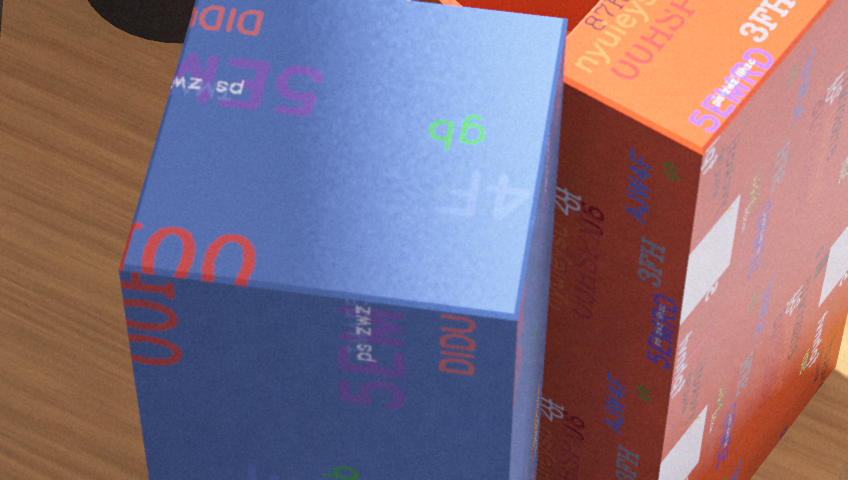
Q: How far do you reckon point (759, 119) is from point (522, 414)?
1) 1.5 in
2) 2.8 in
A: 2) 2.8 in
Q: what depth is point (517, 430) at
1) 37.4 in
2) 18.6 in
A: 2) 18.6 in
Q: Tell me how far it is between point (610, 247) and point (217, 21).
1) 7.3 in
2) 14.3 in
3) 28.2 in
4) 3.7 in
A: 4) 3.7 in
